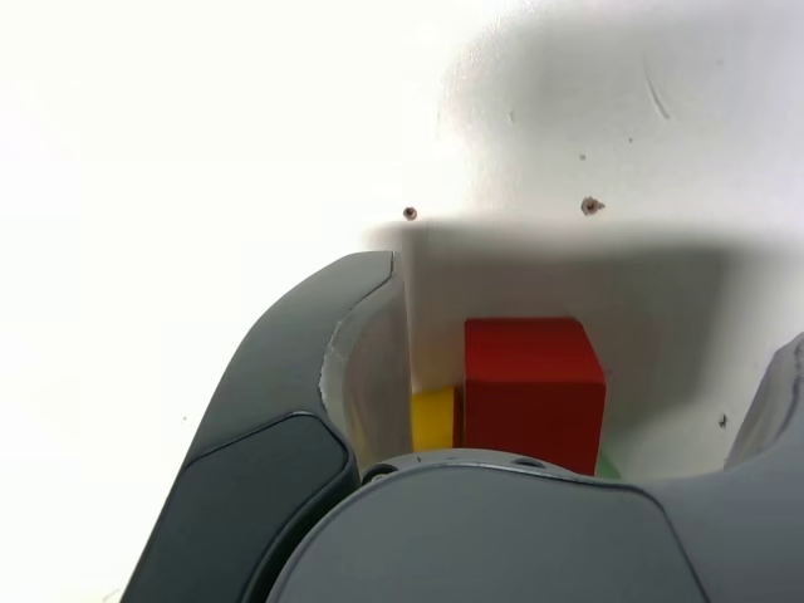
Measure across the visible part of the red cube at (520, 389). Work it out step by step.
True size ~ 3.9 cm
Edges: (464, 384), (605, 399)
Size in the image = sqrt((605 - 464)**2 + (399 - 384)**2) = 142 px
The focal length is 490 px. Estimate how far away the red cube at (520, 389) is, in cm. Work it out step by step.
Depth = focal length * true size / size in the image = 490 * 3.9 / 142 = 13.5 cm
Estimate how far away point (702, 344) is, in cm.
17.2
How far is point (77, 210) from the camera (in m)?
0.179
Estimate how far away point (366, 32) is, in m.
0.143
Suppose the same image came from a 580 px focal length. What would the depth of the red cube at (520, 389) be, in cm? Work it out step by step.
Depth = focal length * true size / size in the image = 580 * 3.9 / 142 = 15.9 cm
